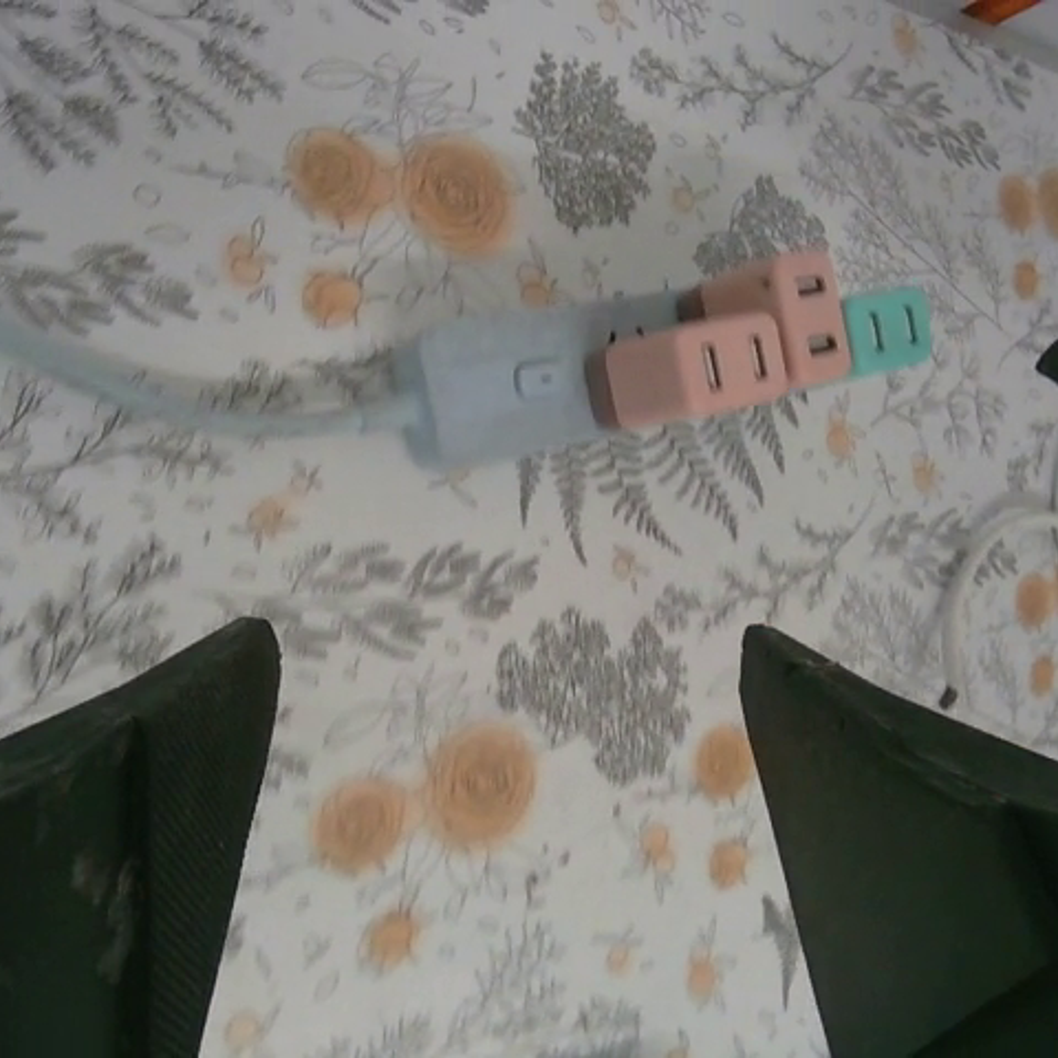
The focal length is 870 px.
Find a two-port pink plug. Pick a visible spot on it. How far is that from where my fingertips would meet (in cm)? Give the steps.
Where the fingertips would meet: at (505, 639), depth ≈ 14.9 cm
Two-port pink plug: at (699, 369), depth ≈ 23.8 cm
Forward = object depth − fingertip depth = 23.8 − 14.9 = 8.9 cm
Right of the fingertips ≈ 5.4 cm
Down from the fingertips ≈ -6.3 cm
Distance = √(forward² + right² + down²) = √(8.9² + 5.4² + (-6.3)²) = 12.2 cm
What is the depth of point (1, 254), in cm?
22.3
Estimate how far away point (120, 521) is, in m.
0.235
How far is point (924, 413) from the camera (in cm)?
39.8
